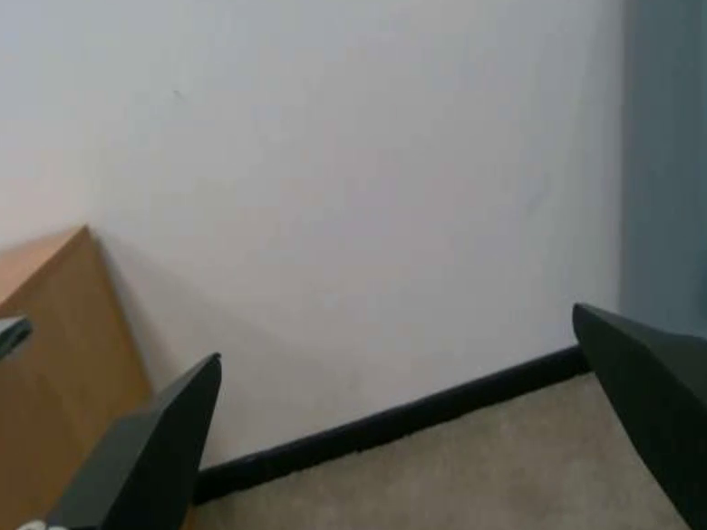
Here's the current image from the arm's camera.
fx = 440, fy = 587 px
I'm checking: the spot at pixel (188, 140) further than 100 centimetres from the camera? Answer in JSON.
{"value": false}
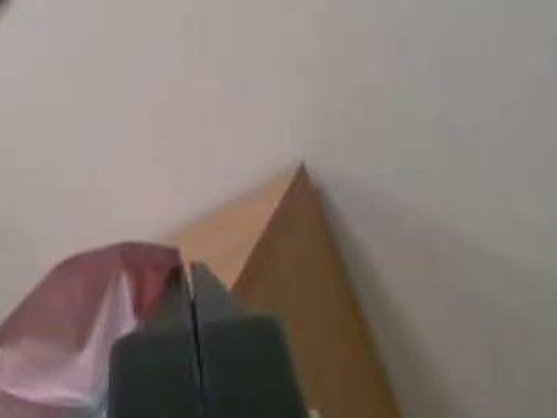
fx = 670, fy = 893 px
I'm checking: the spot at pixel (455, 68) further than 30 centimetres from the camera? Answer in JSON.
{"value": true}
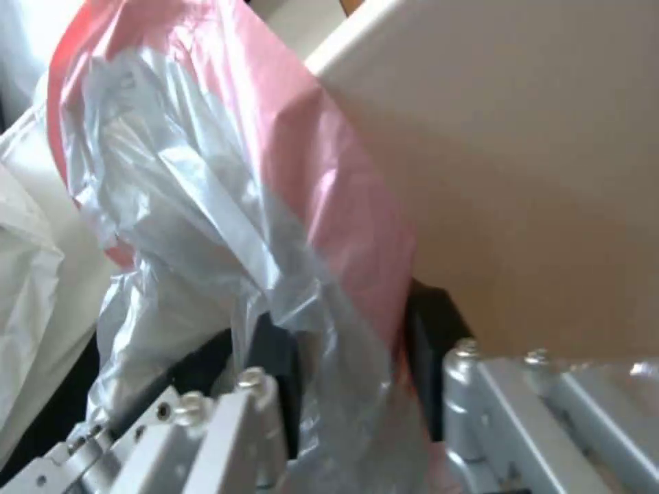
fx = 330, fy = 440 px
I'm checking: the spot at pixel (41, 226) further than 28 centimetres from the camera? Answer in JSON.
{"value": true}
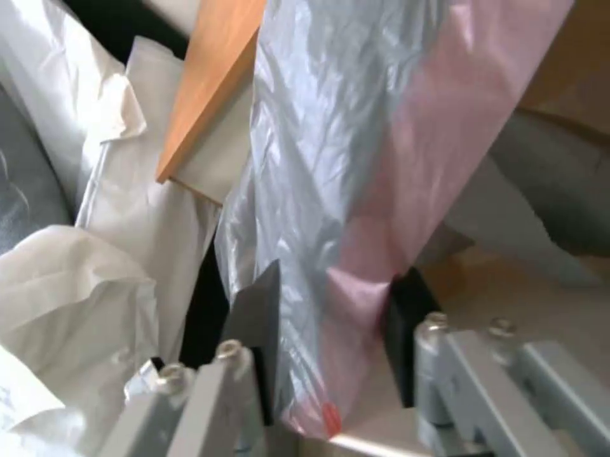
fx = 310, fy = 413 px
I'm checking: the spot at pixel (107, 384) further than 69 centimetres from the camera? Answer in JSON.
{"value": false}
